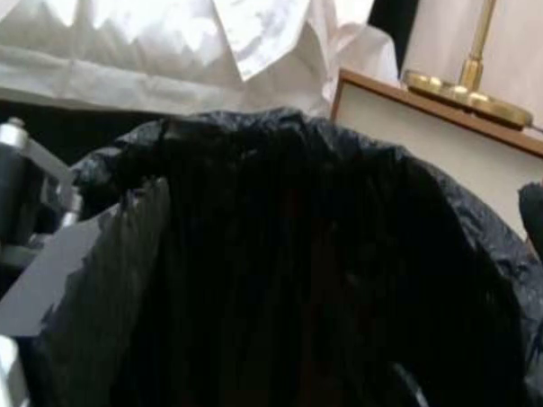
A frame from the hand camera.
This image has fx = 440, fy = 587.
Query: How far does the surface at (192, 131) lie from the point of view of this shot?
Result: 278 mm
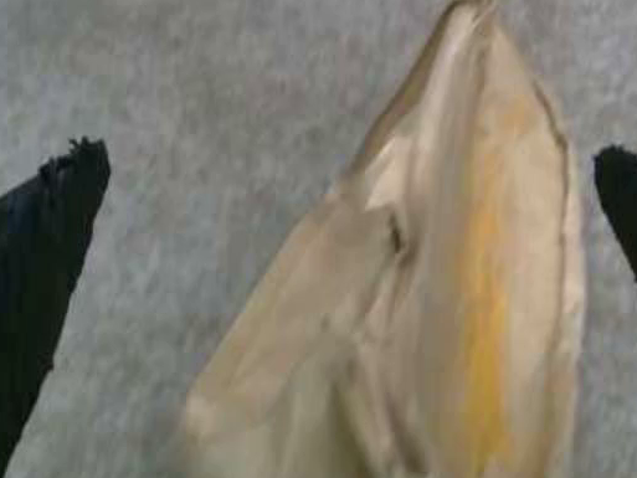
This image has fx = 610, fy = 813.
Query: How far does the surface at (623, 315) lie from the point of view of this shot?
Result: 221 mm
